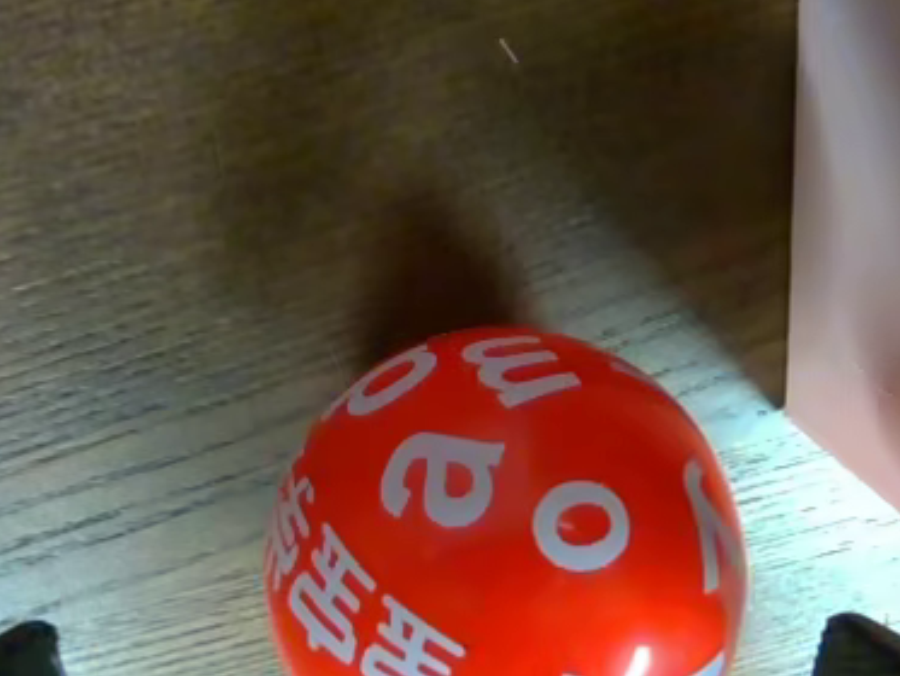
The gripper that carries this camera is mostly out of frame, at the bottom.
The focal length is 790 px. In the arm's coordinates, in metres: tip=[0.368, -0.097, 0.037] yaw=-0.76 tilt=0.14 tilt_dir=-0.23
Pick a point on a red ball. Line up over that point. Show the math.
Red ball: at (507, 561)
Where the gripper would land: (441, 660)
Offset right in the picture ≈ 0.005 m
Offset up in the picture ≈ 0.021 m
Picture right, in the arm's axes = (cos(yaw), sin(yaw)) = (cos(-0.76), sin(-0.76)) = (0.725, -0.689)
Picture up, in the arm's axes = (-sin(yaw), cos(yaw)) = (0.689, 0.725)
Move = offset right × picture right + offset up × picture up = 0.005 × (0.725, -0.689) + 0.021 × (0.689, 0.725) = (0.018, 0.012) m
New position = tip + move = (0.368, -0.097) + (0.018, 0.012) = (0.386, -0.085) m
Length of the move = √(0.018² + 0.012²) = 0.022 m
Lined up already (within 0.02 m)? 0.022 ≥ 0.02, so no
